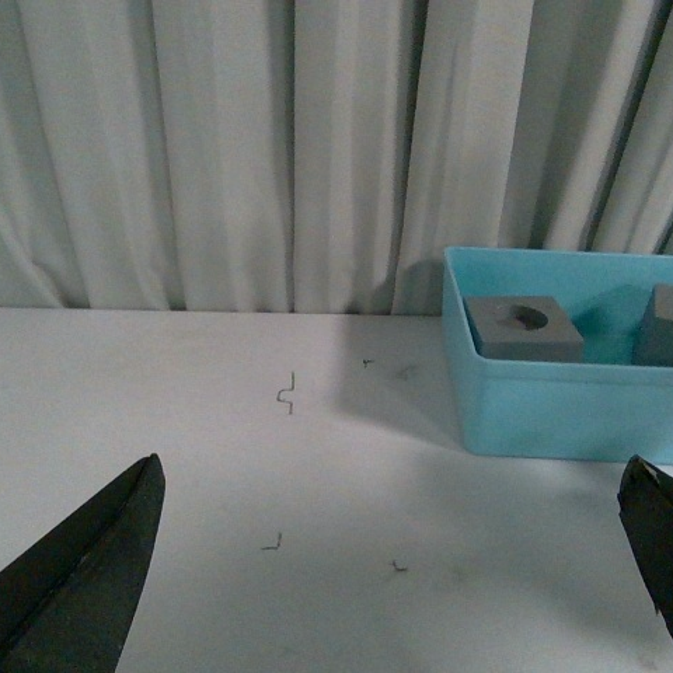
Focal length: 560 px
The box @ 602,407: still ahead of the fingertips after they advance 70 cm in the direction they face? Nope.
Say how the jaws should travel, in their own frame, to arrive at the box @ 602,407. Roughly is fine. The gripper should go 21 cm to the right, 19 cm down and 28 cm forward.
